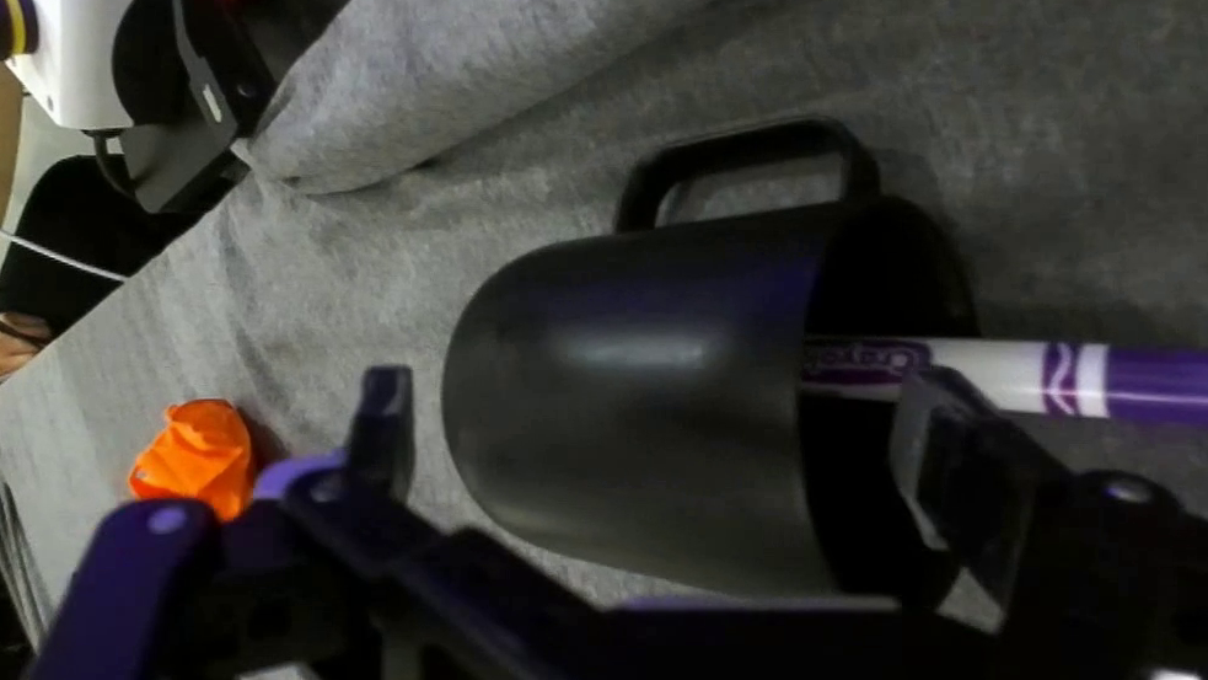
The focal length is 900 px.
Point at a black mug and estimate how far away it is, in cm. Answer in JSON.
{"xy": [650, 456], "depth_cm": 17.3}
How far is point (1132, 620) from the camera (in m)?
0.085
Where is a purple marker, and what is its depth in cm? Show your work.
Pixel: (1207, 389)
Edge pixels: (1038, 413), (1042, 342)
Span in the image = √((1042 - 1038)² + (413 - 342)²) = 71 px
Actual span ≈ 1.4 cm
Depth = focal length × actual span / span in the image = 900 × 1.4 / 71 = 17.7 cm
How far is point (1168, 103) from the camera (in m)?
0.173
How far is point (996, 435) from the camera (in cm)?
13.3
